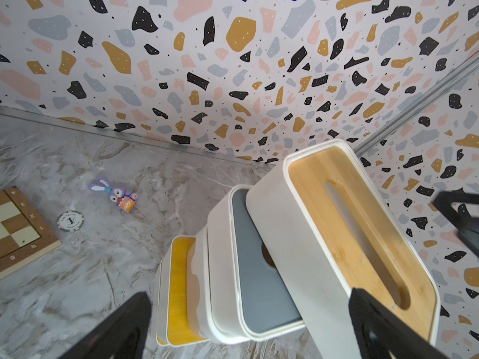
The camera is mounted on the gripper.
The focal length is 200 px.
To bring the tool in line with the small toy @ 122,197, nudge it left.
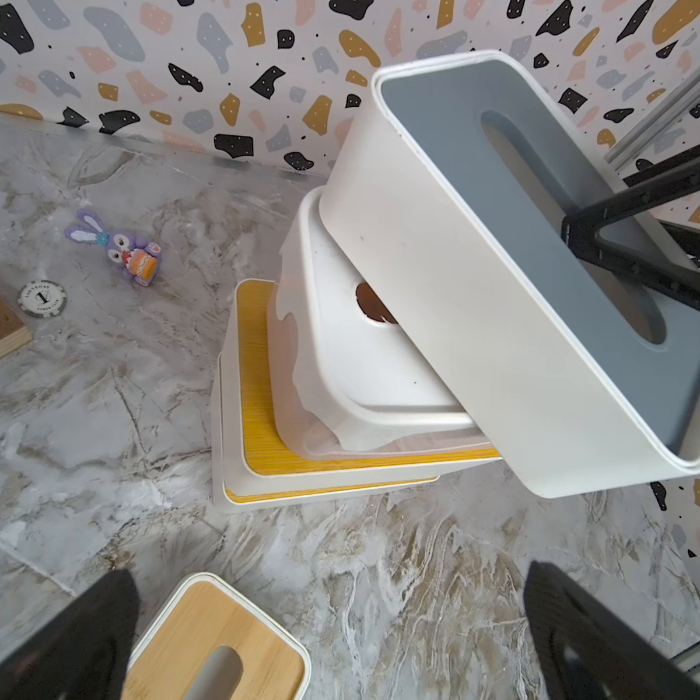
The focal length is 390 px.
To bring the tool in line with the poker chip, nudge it left.
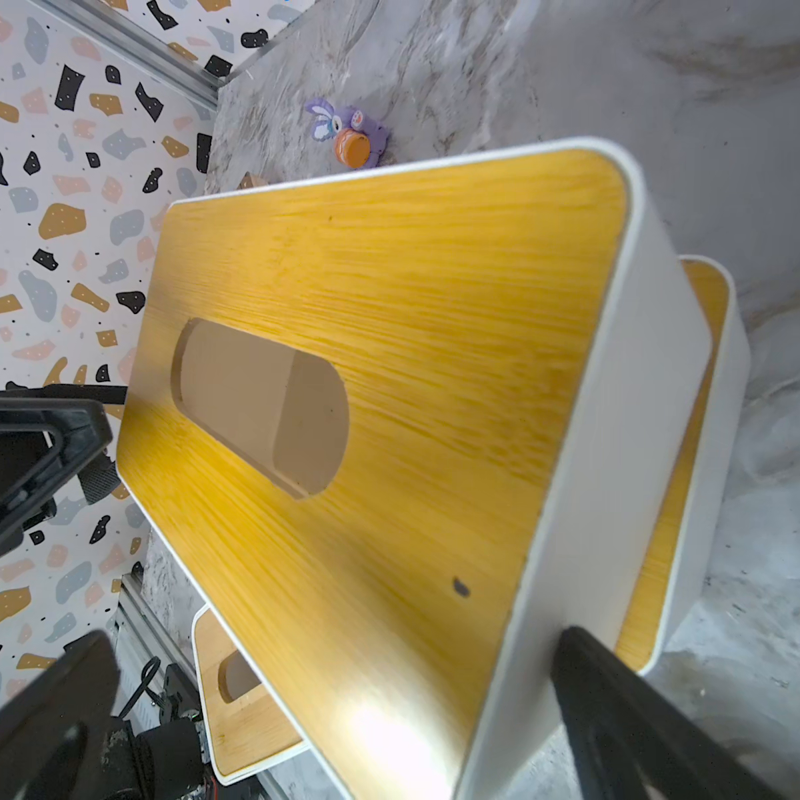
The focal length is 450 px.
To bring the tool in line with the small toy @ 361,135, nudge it right.
